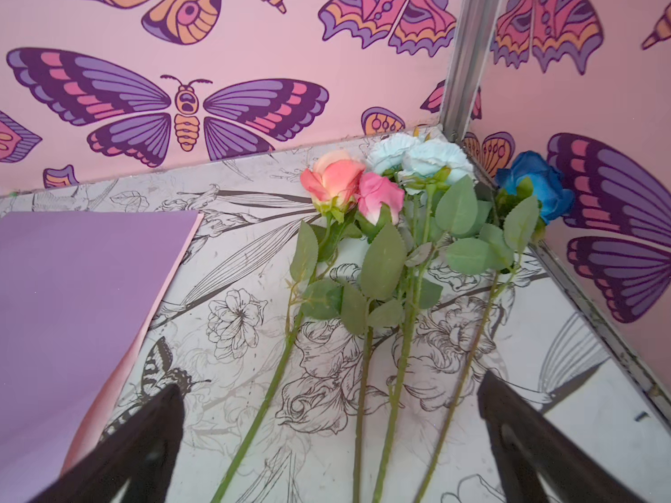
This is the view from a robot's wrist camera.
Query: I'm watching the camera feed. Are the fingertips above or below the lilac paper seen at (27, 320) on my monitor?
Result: below
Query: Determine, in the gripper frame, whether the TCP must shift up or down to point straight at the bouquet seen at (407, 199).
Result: down
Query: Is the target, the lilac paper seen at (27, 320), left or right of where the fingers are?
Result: left
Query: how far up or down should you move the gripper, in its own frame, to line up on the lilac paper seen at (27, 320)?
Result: down: 11.7 centimeters
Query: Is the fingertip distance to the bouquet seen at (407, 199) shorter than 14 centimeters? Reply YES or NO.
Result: NO
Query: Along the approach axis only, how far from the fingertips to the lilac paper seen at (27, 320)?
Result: about 16.1 centimeters
